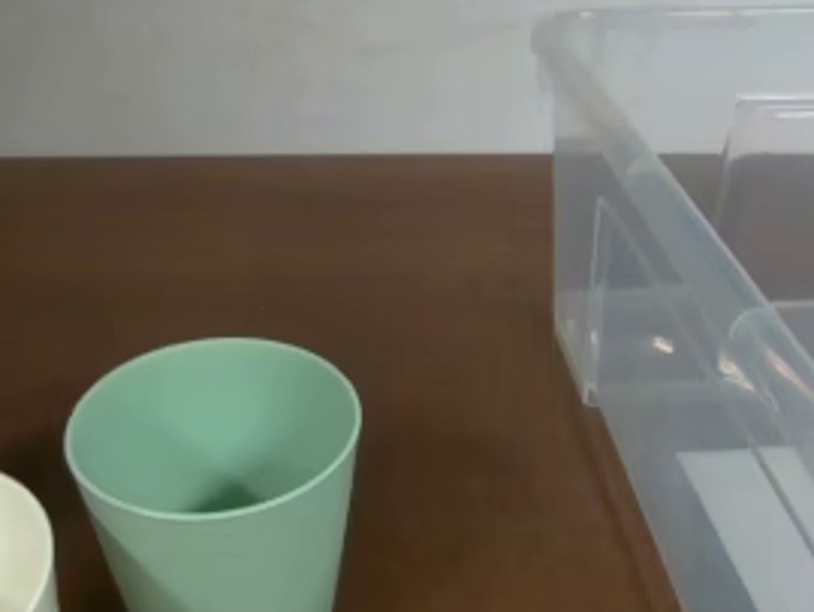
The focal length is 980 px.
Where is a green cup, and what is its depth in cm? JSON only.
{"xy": [212, 432], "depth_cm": 30.4}
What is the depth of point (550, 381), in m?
0.42
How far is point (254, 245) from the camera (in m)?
0.53
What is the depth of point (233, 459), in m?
0.31
